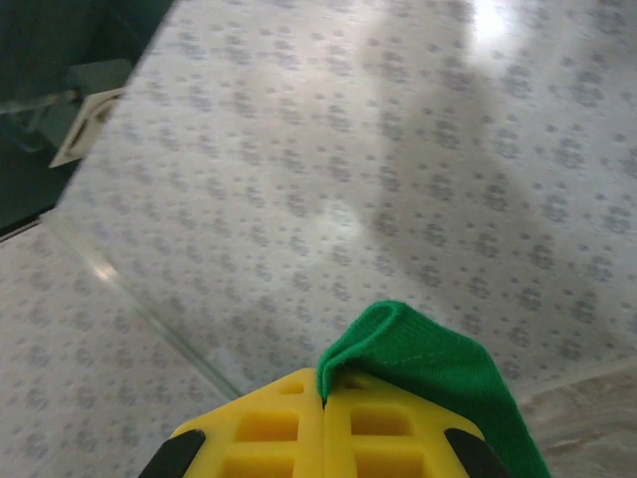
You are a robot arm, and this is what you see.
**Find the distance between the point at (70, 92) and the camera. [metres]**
Maybe 3.212m.

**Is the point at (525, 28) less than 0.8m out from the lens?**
yes

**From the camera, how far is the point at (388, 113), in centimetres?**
Its depth is about 60.7cm.

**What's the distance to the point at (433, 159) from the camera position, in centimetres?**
Roughly 61.8cm.

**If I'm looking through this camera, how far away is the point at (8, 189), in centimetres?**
Somewhere near 329.9cm.

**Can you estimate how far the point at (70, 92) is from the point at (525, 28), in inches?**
Looks like 146.2in.

